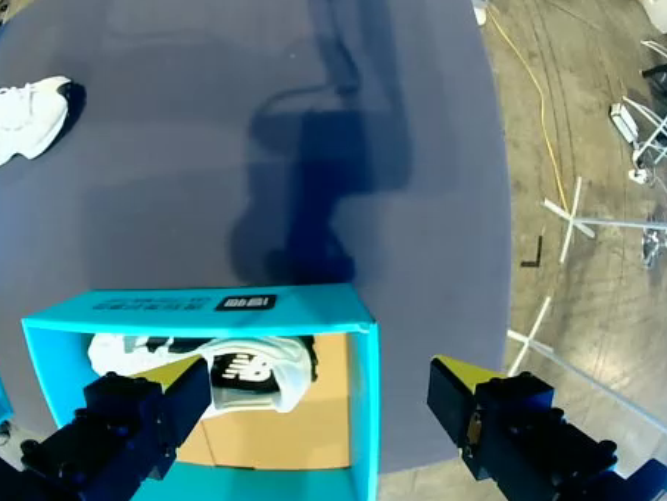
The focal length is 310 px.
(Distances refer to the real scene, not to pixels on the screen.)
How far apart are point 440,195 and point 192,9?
43.4 centimetres

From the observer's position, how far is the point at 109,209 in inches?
13.07

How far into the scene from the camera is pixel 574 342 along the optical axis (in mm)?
1356

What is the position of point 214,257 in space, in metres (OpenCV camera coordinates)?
(-0.141, 0.008, 0.351)

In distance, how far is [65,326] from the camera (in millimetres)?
206

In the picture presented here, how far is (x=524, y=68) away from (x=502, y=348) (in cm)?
148.2

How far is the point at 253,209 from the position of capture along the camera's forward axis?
350mm

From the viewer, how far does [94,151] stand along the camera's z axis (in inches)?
12.62

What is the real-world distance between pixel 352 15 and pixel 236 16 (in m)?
0.158

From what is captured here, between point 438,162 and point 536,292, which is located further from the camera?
point 536,292

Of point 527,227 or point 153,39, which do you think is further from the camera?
point 527,227

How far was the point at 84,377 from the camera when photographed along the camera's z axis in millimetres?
294

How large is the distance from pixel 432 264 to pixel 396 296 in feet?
0.196

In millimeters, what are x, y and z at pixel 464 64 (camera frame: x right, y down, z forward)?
(187, -259, 353)

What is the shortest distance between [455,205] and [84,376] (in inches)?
21.47

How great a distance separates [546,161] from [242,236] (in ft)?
4.908

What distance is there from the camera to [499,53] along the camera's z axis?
113.6cm

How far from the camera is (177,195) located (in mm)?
340

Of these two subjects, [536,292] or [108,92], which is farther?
[536,292]

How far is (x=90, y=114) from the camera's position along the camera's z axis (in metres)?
0.313

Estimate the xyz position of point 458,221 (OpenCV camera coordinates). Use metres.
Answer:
(0.160, -0.036, 0.374)
